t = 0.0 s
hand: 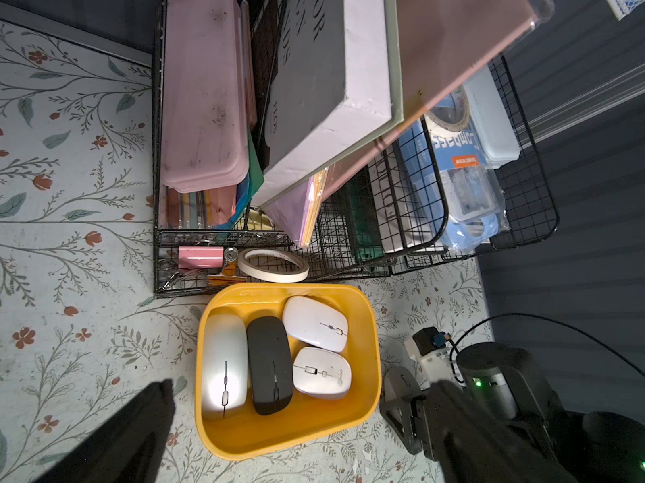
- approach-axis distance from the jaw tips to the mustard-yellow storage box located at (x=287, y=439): 11.2 cm.
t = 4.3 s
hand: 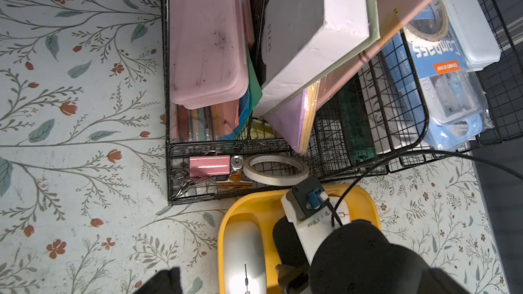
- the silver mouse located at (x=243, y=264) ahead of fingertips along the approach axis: 15.7 cm.
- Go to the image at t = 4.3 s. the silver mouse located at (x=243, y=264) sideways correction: Left: 6.5 cm.
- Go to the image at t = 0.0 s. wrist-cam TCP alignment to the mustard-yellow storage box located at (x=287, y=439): Left: 0.9 cm; down: 23.1 cm.
